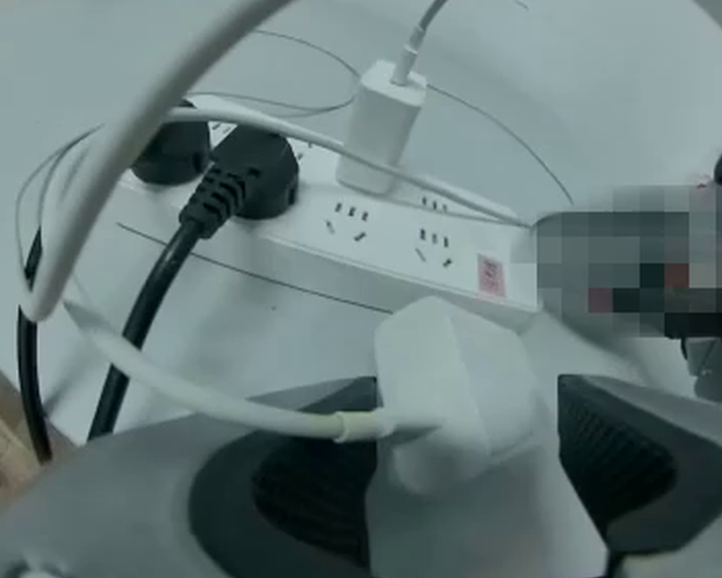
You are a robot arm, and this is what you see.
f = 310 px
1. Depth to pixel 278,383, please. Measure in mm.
123 millimeters
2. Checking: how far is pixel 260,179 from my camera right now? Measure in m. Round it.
0.11 meters
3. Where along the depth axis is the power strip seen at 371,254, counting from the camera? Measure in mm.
141 millimeters
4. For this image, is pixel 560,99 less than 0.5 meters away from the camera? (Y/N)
N
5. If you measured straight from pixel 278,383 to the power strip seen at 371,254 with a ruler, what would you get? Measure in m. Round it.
0.06 meters
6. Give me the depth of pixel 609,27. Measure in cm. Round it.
50 centimeters
